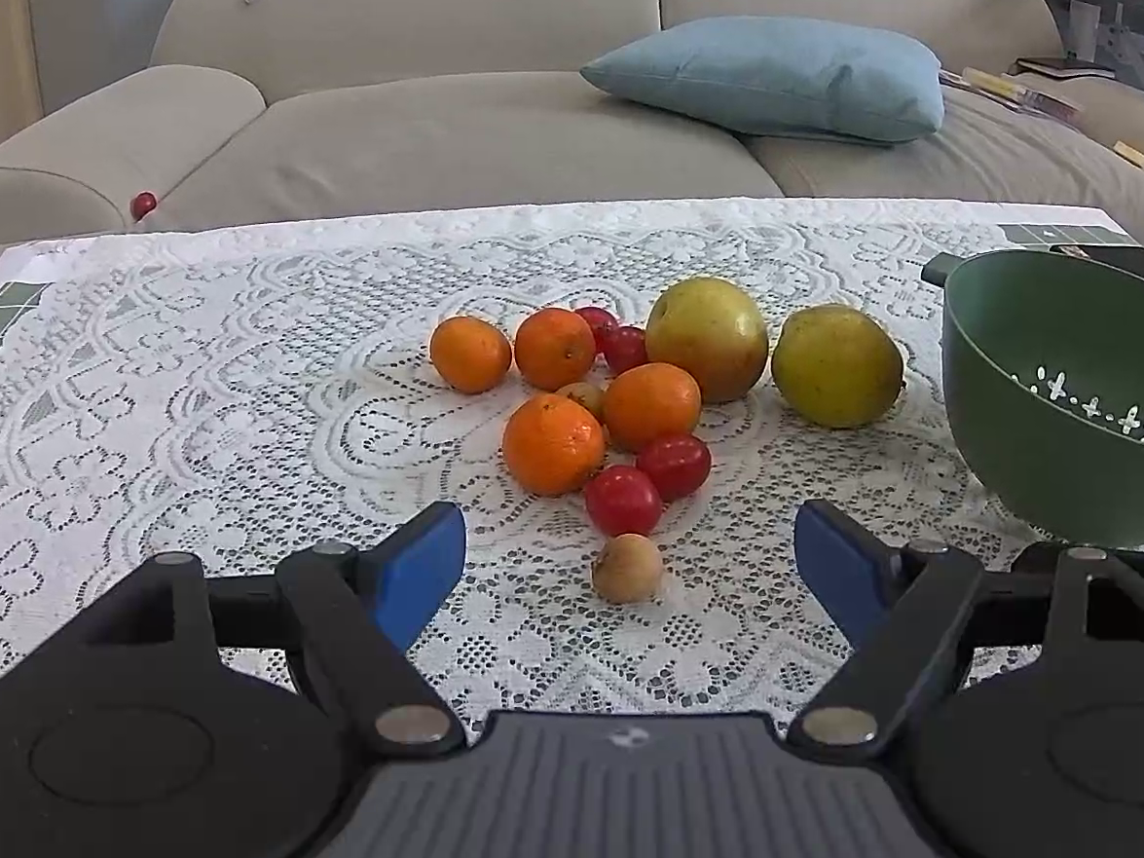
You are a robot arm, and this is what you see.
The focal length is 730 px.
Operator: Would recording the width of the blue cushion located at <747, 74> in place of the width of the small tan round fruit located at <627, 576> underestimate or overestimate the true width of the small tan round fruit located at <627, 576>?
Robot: overestimate
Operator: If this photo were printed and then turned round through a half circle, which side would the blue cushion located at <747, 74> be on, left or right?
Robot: left
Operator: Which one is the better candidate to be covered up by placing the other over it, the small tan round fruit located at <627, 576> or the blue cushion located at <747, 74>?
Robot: the small tan round fruit
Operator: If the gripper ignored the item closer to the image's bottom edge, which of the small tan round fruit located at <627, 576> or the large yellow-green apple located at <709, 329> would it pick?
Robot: the large yellow-green apple
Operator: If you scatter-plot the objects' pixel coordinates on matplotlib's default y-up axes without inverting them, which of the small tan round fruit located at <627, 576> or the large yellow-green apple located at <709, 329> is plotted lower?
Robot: the large yellow-green apple
